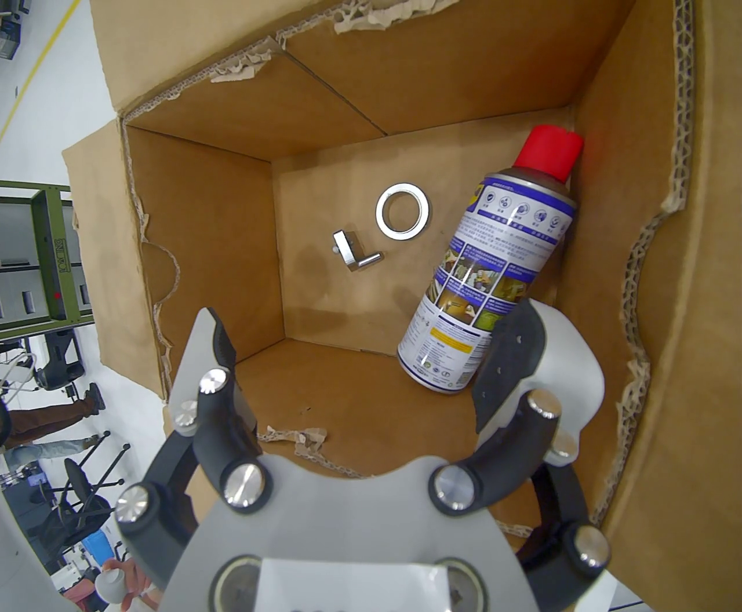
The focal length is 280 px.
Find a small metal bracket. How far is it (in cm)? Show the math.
Pixel: (347, 251)
Opposite edges: (333, 239), (370, 265)
Span in the image = sqrt((370 - 333)^2 + (265 - 239)^2) = 45 px
Physical span ≈ 4.3 cm
Distance from the camera = focal length * physical span / span in the image = 280 * 4.3 / 45 = 26.8 cm
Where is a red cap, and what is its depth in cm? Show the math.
Pixel: (549, 153)
Opposite edges: (525, 142), (575, 161)
Span in the image = sqrt((575 - 525)^2 + (161 - 142)^2) = 53 px
Physical span ≈ 3.3 cm
Distance from the camera = focal length * physical span / span in the image = 280 * 3.3 / 53 = 17.4 cm
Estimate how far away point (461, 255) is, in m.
0.19
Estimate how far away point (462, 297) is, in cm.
19.1
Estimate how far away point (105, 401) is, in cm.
217.2
